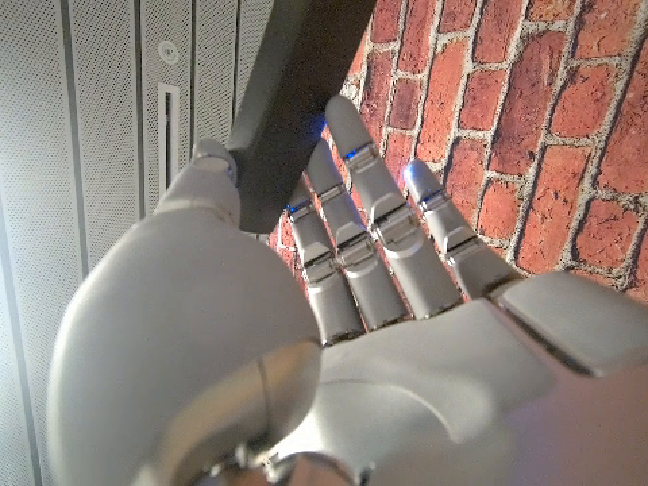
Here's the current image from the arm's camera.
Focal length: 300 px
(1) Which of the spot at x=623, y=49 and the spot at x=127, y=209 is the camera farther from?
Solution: The spot at x=127, y=209.
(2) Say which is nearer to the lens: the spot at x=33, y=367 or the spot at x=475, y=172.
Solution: The spot at x=475, y=172.
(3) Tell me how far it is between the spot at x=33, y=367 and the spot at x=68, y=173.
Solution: 65.8cm.
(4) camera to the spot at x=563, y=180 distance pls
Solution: 43.2cm.
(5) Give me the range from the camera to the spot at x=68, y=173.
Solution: 105.8cm.
